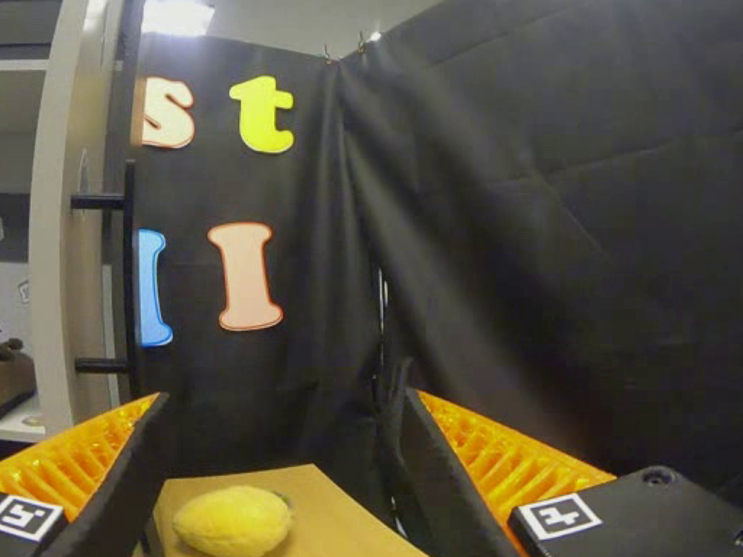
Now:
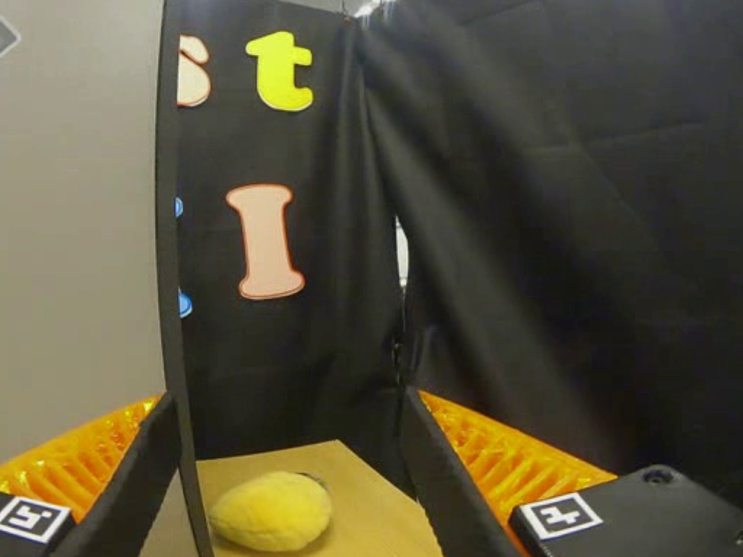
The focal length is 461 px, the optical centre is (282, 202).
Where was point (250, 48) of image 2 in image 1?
[233, 92]
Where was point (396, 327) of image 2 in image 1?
[374, 357]
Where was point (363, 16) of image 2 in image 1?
[344, 59]
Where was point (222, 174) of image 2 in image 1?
[204, 213]
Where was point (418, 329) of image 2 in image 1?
[395, 359]
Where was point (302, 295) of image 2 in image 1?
[281, 327]
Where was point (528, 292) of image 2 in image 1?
[496, 320]
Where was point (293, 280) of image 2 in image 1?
[272, 313]
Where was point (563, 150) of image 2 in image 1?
[526, 181]
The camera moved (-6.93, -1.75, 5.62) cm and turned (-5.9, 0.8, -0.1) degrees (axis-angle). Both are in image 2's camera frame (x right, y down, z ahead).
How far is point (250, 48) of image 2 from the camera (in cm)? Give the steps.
Same point in image 1: (233, 92)
Lens distortion: too large to triangulate
Estimated depth ≈ 117.8 cm
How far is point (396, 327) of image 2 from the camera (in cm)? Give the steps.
Same point in image 1: (374, 357)
Lens distortion: too large to triangulate
Estimated depth ≈ 113.6 cm
